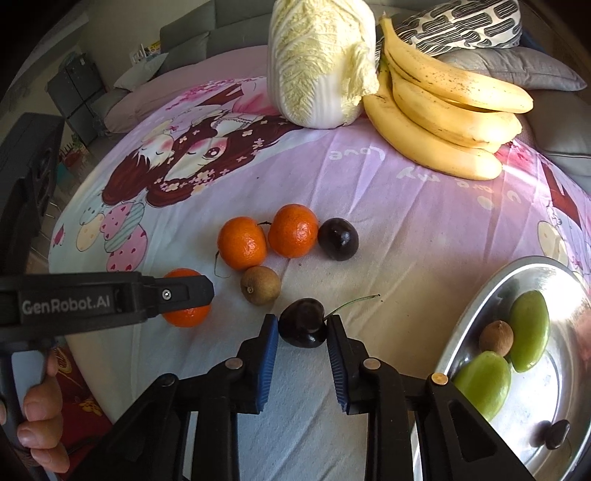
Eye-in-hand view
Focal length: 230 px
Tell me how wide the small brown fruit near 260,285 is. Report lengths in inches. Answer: 1.0 inches
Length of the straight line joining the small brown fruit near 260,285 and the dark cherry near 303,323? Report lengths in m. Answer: 0.037 metres
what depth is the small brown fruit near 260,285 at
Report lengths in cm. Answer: 13.5 centimetres
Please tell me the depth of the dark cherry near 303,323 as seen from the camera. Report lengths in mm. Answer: 115 millimetres
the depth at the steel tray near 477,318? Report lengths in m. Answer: 0.097 metres
